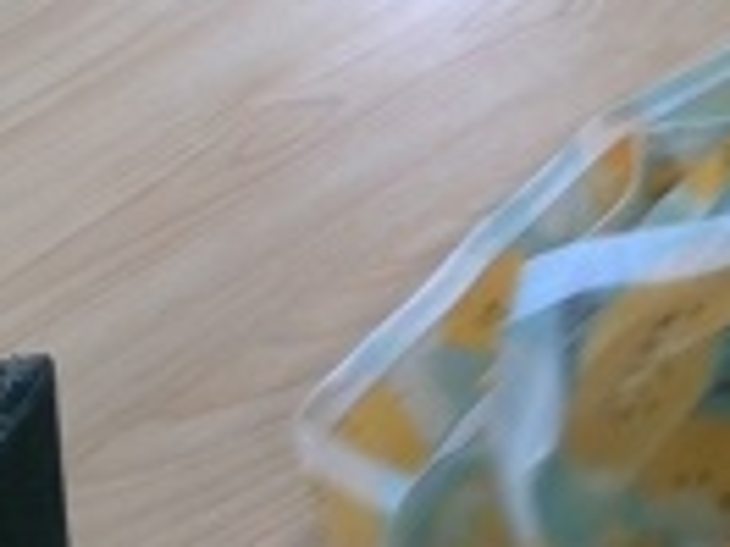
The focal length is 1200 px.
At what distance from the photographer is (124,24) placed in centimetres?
33.9

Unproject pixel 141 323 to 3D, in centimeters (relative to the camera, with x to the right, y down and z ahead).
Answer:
(-5.1, 1.2, 27.3)

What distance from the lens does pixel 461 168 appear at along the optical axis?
11.43 inches

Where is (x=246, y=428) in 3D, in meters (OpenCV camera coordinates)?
(-0.025, 0.033, 0.252)

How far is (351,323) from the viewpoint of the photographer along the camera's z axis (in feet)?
0.872

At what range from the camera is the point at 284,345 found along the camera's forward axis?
26.5 cm

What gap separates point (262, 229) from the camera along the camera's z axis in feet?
0.940

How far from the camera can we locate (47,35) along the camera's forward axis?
34.0 cm

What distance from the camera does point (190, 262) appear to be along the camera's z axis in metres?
0.283

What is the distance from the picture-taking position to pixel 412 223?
28.2cm

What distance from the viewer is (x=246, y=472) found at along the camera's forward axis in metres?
0.246

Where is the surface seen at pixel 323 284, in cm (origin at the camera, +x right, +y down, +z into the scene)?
(-0.9, 0.3, 27.4)
